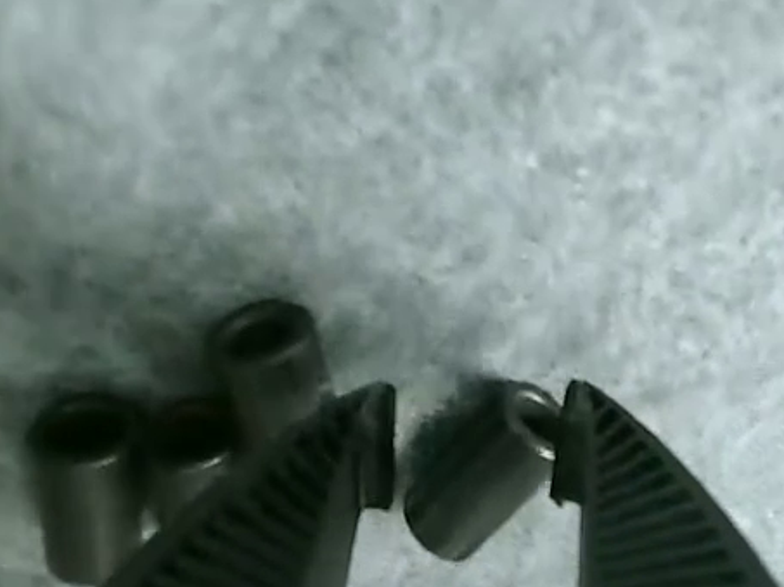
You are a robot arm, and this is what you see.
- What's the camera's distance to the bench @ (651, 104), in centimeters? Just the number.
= 11.7
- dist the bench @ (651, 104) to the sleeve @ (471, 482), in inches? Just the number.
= 3.1
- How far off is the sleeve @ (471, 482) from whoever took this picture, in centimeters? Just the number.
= 15.0
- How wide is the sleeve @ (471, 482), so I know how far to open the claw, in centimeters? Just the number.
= 2.4
